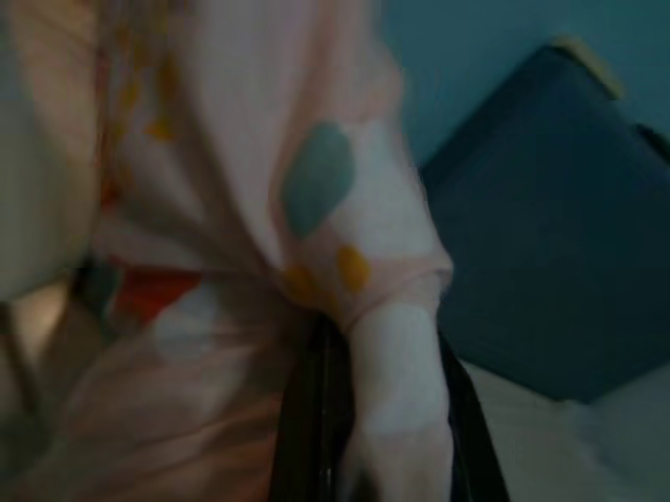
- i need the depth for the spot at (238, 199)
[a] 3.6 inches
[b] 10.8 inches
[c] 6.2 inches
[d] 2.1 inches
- a
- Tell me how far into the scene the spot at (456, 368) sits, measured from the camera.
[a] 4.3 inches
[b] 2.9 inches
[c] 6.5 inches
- b
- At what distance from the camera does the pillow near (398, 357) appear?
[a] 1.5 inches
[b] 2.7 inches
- b
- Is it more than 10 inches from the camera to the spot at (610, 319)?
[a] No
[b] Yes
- b
